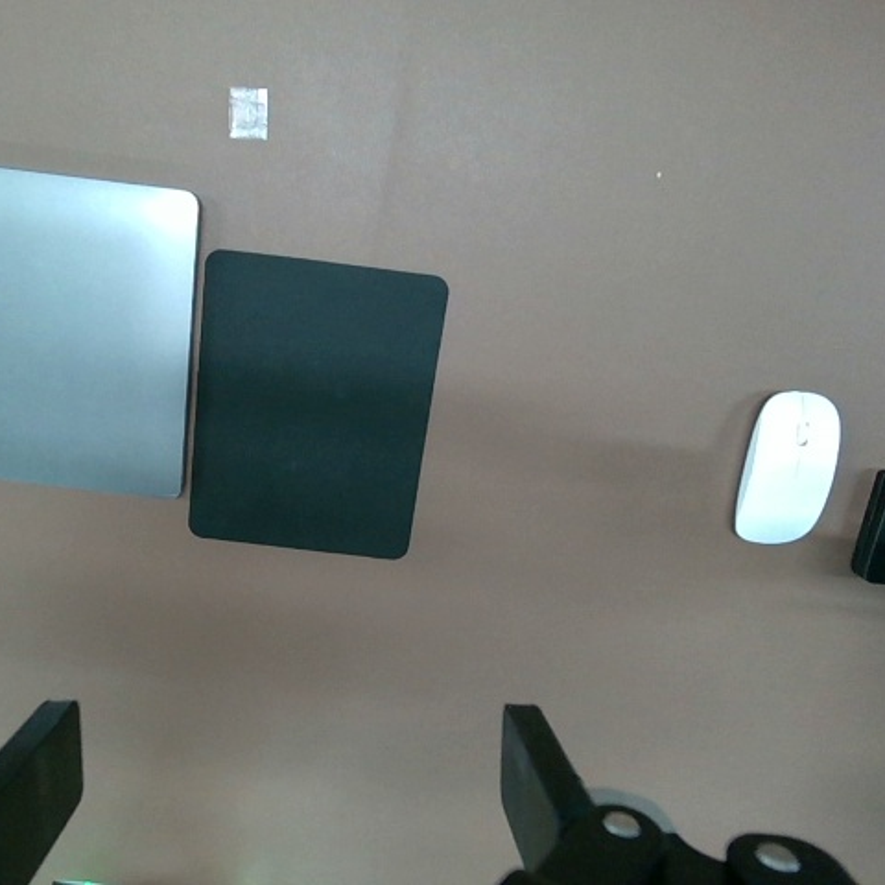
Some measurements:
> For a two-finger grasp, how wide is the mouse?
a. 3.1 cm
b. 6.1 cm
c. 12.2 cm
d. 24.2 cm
b. 6.1 cm
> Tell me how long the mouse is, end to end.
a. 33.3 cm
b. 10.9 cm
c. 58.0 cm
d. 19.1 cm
b. 10.9 cm
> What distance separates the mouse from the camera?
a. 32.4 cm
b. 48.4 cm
b. 48.4 cm
